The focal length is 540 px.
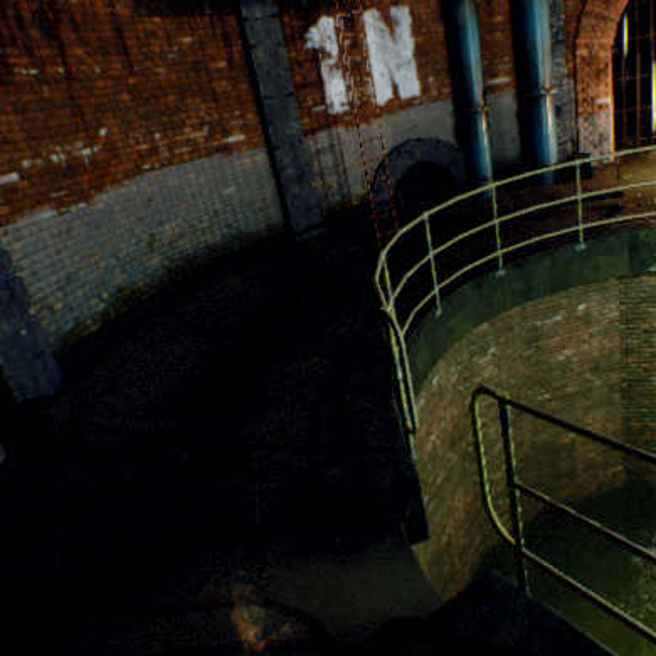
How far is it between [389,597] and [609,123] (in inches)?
403

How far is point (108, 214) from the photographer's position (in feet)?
21.8

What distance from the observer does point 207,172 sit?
8.02 m

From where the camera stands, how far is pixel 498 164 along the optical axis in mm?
10698

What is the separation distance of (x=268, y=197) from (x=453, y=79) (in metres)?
4.42

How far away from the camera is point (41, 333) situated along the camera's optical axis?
17.5ft

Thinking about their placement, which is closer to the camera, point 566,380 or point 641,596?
point 566,380

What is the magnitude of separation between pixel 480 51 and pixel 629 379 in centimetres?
645

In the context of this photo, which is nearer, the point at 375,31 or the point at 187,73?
the point at 187,73

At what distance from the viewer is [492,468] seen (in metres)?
9.02

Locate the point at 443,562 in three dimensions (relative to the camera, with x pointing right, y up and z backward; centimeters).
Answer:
(174, -344, -826)

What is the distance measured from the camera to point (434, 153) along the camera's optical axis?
10193mm

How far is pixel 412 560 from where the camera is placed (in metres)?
4.02

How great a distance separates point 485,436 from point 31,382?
6.50 meters

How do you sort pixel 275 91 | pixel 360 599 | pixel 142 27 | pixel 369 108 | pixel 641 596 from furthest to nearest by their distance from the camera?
pixel 641 596
pixel 369 108
pixel 275 91
pixel 142 27
pixel 360 599

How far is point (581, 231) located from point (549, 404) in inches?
122

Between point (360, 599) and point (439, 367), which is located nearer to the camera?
point (360, 599)

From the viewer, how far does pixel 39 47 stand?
5729 mm

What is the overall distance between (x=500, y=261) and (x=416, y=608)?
16.7 ft

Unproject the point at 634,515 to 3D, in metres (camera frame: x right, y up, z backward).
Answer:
(5.87, -3.52, -10.34)

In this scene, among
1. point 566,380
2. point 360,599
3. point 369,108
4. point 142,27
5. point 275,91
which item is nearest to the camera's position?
point 360,599

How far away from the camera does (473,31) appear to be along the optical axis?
9188mm

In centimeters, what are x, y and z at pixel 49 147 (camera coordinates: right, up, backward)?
(-301, 199, -584)
